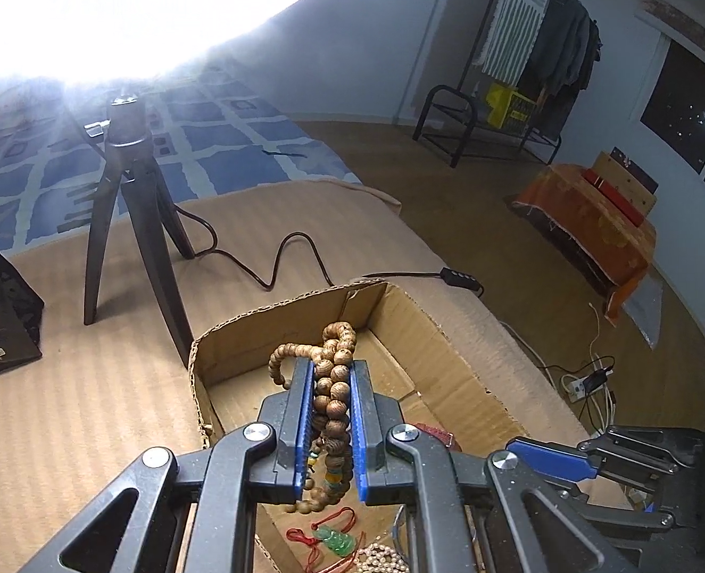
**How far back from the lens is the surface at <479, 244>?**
Its depth is about 113.3 cm.

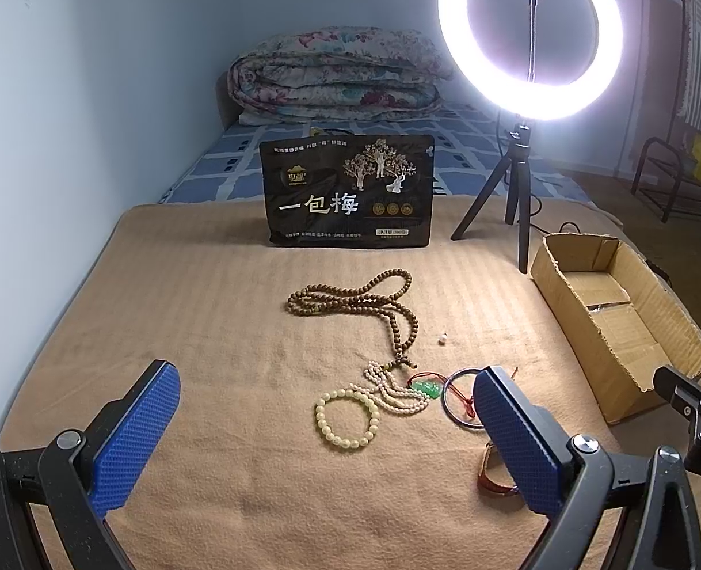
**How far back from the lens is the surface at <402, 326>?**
Its depth is about 39.2 cm.

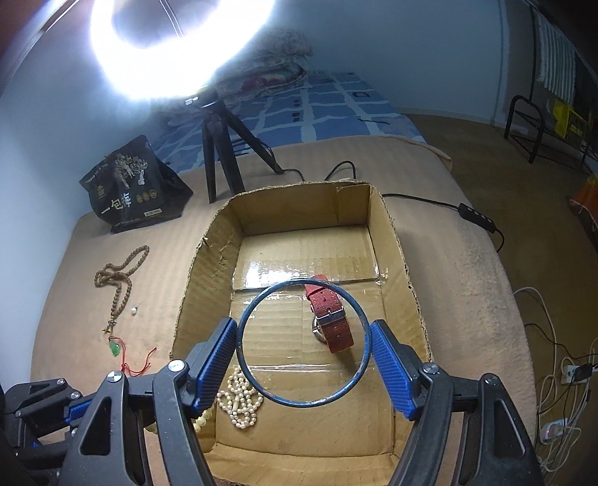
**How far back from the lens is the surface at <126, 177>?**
Its depth is about 30.4 cm.

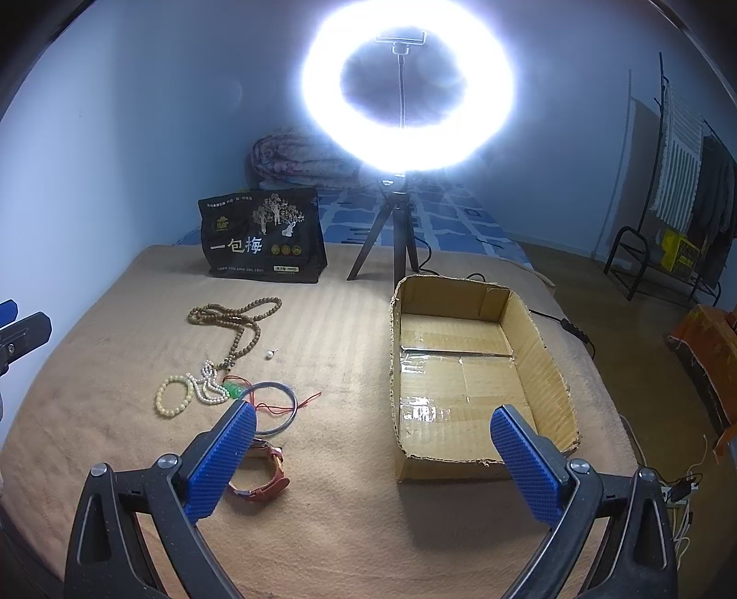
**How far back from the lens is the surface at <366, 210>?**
Its depth is about 85.9 cm.

